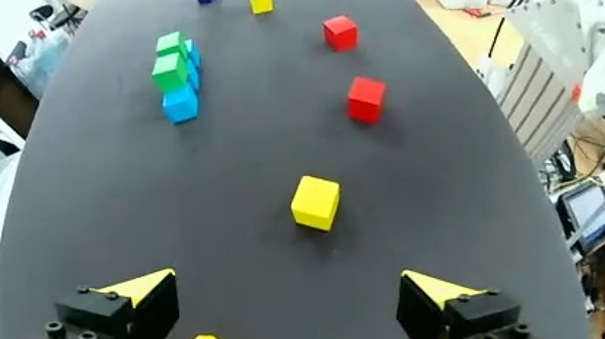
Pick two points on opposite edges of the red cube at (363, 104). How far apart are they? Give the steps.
Physical size ≈ 4.2 cm
Edge pixels: (361, 120), (369, 78)
Size in the image = √((369 - 361)² + (120 - 78)²) = 43 px
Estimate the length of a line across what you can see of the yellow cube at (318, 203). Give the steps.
Physical size ≈ 3.4 cm
Edge pixels: (293, 197), (335, 207)
Size in the image = √((335 - 293)² + (207 - 197)²) = 43 px
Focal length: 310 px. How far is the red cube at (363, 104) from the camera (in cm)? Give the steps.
Depth = focal length · physical size / size in the image = 310 · 4.2 / 43 = 30.3 cm
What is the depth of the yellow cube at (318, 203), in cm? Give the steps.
Depth = focal length · physical size / size in the image = 310 · 3.4 / 43 = 24.5 cm
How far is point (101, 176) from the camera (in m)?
0.32
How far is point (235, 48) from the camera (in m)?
0.39
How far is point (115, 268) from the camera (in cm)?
25.7
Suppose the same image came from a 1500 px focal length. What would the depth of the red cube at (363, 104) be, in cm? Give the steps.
Depth = focal length · physical size / size in the image = 1500 · 4.2 / 43 = 146.5 cm
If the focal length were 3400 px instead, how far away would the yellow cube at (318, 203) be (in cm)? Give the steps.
Depth = focal length · physical size / size in the image = 3400 · 3.4 / 43 = 268.8 cm
